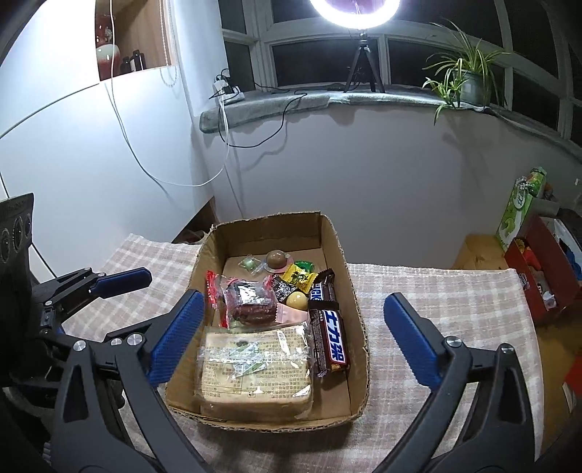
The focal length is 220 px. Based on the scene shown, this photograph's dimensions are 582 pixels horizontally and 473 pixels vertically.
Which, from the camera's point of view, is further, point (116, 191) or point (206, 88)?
point (206, 88)

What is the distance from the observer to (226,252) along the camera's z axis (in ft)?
1.124

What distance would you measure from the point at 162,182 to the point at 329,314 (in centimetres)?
60.7

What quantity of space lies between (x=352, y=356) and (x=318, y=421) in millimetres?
74

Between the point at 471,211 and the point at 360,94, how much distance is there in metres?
0.531

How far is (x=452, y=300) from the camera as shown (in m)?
0.230

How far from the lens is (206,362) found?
179 mm

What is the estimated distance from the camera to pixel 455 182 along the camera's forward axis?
0.552 m

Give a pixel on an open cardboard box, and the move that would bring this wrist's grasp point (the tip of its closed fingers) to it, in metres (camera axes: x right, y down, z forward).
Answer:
(349, 291), offset (0.056, 0.025, 0.083)

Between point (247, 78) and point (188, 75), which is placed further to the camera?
point (247, 78)

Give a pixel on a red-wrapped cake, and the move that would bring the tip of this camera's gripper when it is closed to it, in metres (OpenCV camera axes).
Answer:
[247, 302], offset (-0.047, 0.038, 0.091)

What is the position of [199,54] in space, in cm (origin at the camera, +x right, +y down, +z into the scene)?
(-34.1, -64.6, 58.1)

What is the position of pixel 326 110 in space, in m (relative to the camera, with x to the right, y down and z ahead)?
(0.093, -0.329, 0.550)

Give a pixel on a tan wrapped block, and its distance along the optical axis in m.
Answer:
(255, 371), 0.173 m

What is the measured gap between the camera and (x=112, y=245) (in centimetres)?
42.2

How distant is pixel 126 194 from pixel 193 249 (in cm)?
28.4

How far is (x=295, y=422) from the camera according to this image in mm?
153

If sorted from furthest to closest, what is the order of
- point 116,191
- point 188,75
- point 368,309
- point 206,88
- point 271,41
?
point 271,41 → point 206,88 → point 188,75 → point 116,191 → point 368,309

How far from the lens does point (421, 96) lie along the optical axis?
1.615ft

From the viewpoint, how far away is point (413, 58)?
2.808 feet
